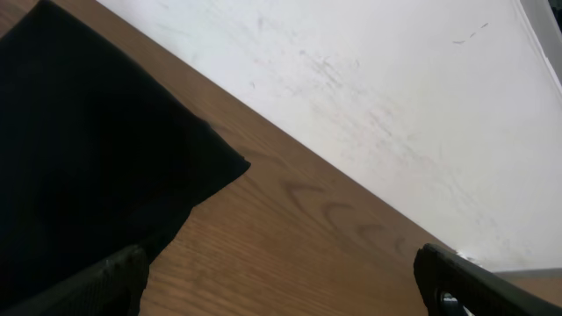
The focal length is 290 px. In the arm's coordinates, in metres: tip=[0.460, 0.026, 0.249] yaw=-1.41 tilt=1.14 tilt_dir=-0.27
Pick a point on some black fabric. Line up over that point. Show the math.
Black fabric: pixel (114, 159)
Going straight down, the gripper lands at: (95, 294)
Offset right in the image ≈ -0.032 m, ignoring height (the point only appears right of the landing spot because of the viewpoint)
Offset up in the image ≈ 0.099 m
Image right, in the arm's axes = (cos(yaw), sin(yaw)) = (cos(-1.41), sin(-1.41)) = (0.160, -0.987)
Image up, in the arm's axes = (-sin(yaw), cos(yaw)) = (0.987, 0.160)
Move = offset right × image right + offset up × image up = -0.032 × (0.160, -0.987) + 0.099 × (0.987, 0.160) = (0.093, 0.047) m
Goal = tip + move = (0.460, 0.026) + (0.093, 0.047) = (0.553, 0.073) m
Distance to move = √(0.093² + 0.047²) = 0.104 m
Lined up already (within 0.02 m)? 0.104 ≥ 0.02, so no
